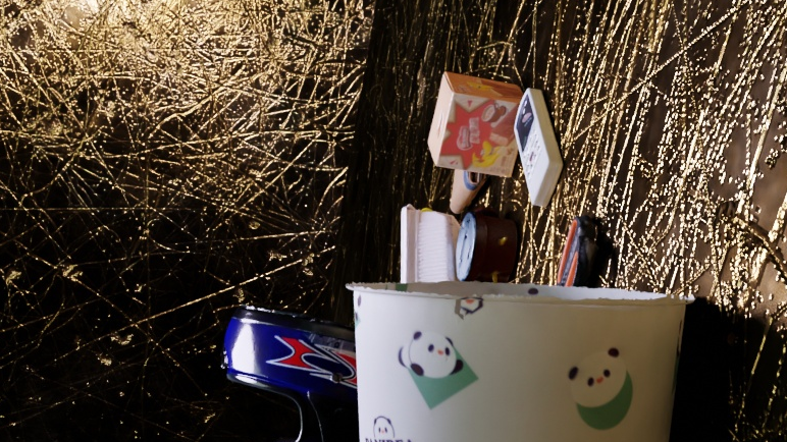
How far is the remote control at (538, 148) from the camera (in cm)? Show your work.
Edge pixels: (524, 91), (549, 200)
Real size across the view ≈ 11.9 cm
Size in pixels = √((549 − 524)² + (200 − 91)²) = 112 px
Focal length ≈ 940 px
Depth = focal length × real size ÷ size in pixels = 940 × 11.9 ÷ 112 = 99.9 cm
